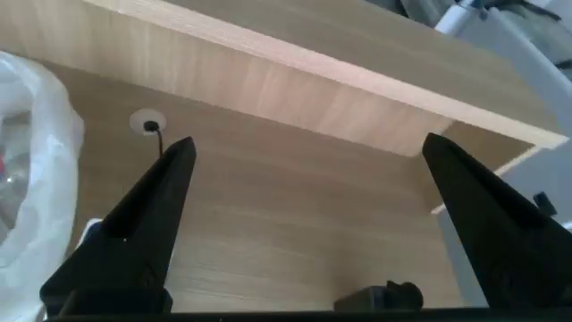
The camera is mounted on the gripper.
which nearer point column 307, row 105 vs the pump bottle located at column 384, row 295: pump bottle located at column 384, row 295
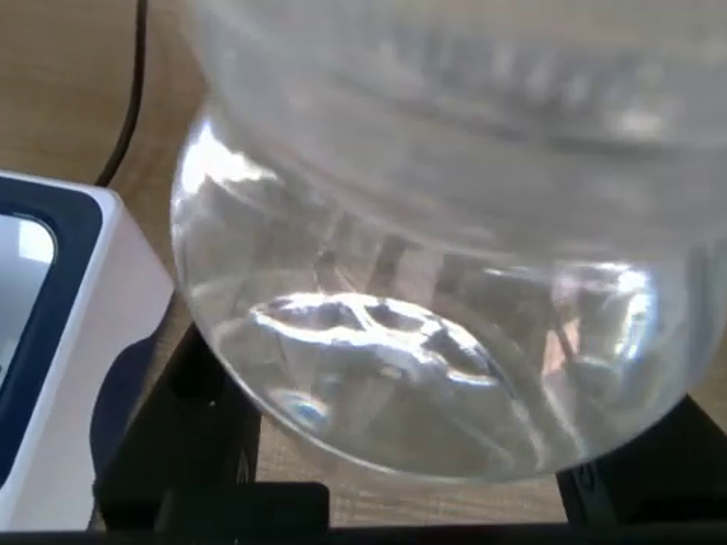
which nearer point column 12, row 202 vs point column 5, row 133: point column 12, row 202
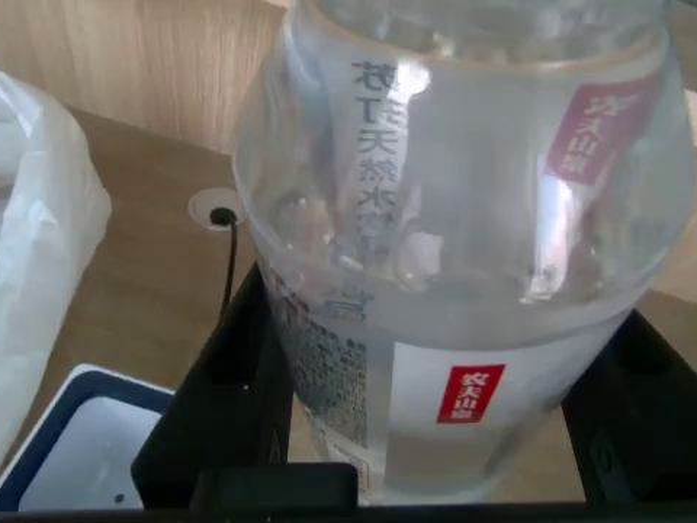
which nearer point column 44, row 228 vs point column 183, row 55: point column 44, row 228
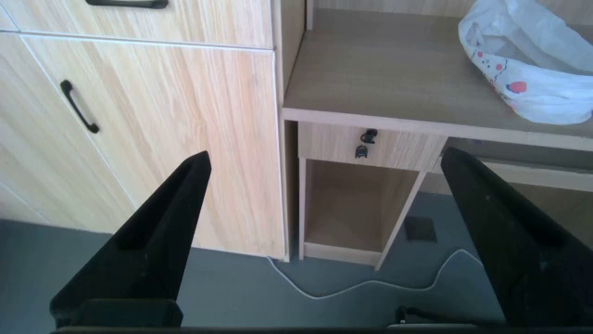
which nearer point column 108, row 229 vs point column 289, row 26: point column 289, row 26
